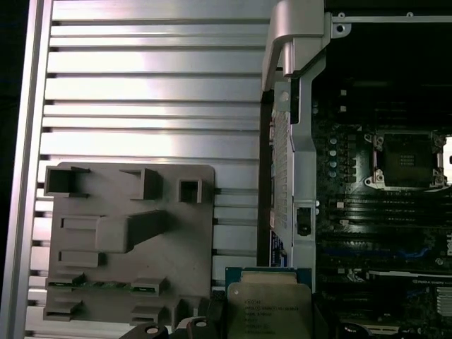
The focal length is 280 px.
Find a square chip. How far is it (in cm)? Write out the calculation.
Location: (407, 165)
Edge pixels: (380, 160), (433, 161)
Apparent size = √((433 − 380)² + (161 − 160)²) = 53 px
Actual size ≈ 6.2 cm
Depth = focal length × actual size ÷ apparent size = 280 × 6.2 ÷ 53 = 32.8 cm
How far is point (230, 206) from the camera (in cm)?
36.7
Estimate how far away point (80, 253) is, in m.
0.359
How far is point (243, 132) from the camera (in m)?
0.373
